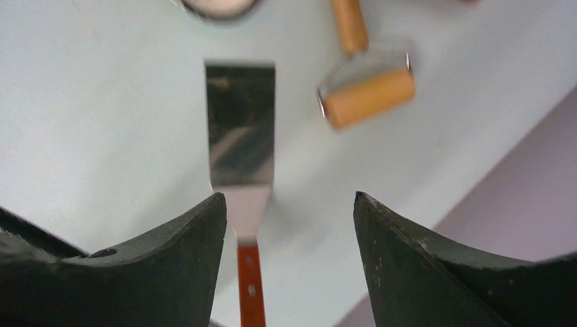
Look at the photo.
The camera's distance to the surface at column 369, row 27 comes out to thirty-two centimetres.
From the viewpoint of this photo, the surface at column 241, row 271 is thirty centimetres away.
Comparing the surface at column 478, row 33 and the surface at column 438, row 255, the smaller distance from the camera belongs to the surface at column 438, row 255.
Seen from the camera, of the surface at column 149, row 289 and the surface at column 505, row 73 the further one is the surface at column 505, row 73.
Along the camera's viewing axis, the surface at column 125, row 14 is twenty-six centimetres out.
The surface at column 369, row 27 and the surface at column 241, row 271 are twenty-nine centimetres apart.
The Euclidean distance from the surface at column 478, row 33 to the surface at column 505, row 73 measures seven centimetres.
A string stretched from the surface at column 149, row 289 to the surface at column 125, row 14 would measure twenty-seven centimetres.
